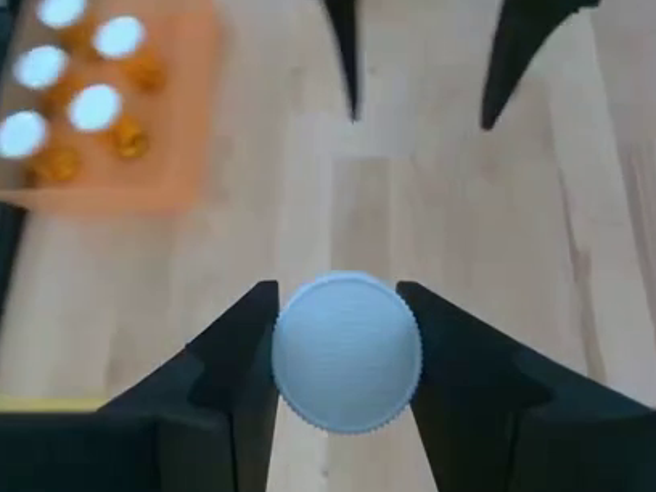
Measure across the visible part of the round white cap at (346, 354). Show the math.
Actual span ≈ 2.7 cm
Endpoints: (346, 272), (346, 433)
Span in the image = 433 − 272 = 161 px
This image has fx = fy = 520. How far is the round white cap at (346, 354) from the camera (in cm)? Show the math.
Depth = focal length × actual span / span in the image = 520 × 2.7 / 161 = 8.7 cm
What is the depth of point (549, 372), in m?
0.067
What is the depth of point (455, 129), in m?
0.456
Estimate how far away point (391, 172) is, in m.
0.452
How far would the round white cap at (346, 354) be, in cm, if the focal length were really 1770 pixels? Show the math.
Depth = focal length × actual span / span in the image = 1770 × 2.7 / 161 = 29.7 cm
